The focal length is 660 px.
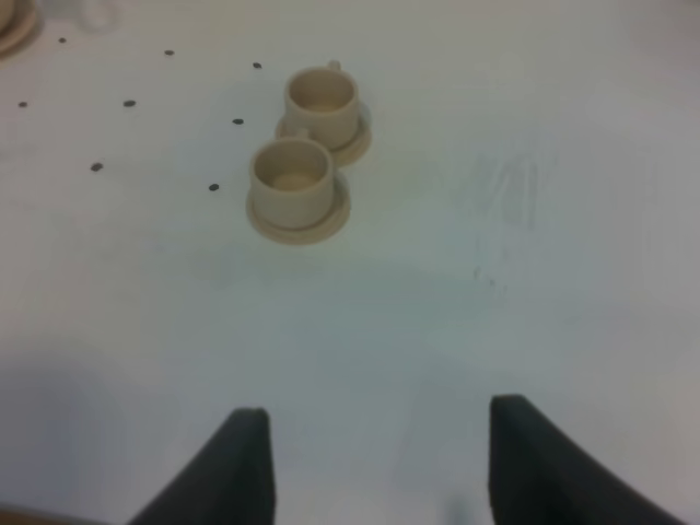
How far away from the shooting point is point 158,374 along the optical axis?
1.286 ft

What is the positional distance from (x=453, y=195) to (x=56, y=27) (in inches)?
15.19

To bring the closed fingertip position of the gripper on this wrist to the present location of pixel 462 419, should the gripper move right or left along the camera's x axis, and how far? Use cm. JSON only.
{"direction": "right", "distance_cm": 5.9}

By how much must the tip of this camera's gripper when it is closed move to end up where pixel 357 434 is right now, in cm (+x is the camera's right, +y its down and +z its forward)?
(0.0, 6.5, 24.8)

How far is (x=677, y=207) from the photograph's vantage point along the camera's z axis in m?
0.48

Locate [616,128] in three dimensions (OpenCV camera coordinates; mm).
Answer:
(207, -106, 527)

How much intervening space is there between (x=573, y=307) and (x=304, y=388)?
0.18 meters

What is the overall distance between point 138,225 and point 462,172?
23.4 centimetres

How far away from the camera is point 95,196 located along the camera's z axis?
1.557 feet

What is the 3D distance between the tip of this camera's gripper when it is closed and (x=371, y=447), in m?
0.25

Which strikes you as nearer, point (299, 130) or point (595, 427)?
point (595, 427)

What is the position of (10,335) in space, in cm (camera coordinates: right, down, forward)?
(-20.6, 4.3, 40.5)

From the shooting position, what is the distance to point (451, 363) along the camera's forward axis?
39.5 cm

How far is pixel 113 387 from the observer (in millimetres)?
386

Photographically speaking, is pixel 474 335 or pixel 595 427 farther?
pixel 474 335

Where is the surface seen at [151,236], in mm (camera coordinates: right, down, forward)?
(-137, -18, 454)

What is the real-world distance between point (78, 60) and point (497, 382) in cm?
43.4

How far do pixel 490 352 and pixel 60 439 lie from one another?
24.8cm

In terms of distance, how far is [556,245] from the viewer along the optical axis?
45.2cm

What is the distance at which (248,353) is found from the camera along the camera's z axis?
40.0 cm

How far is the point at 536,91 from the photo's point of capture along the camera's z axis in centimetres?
55.3

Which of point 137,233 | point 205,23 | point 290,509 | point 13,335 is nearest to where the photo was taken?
point 290,509

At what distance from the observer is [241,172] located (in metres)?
0.49

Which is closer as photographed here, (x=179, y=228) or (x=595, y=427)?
(x=595, y=427)

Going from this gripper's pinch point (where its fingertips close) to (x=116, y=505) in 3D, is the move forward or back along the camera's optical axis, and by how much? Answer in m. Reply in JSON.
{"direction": "back", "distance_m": 0.024}

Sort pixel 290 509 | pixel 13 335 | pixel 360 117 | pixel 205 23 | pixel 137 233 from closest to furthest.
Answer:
pixel 290 509 < pixel 13 335 < pixel 137 233 < pixel 360 117 < pixel 205 23

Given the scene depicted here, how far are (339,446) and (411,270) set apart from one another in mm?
129
